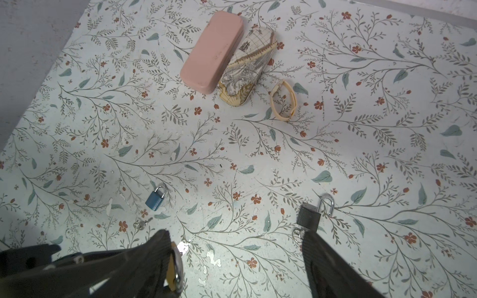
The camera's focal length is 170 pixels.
With respect to the small blue padlock, the patterned case @ <252, 55> is positioned to the right in the frame.
Vertical direction in the photo, the small blue padlock to the patterned case @ <252, 55>: up.
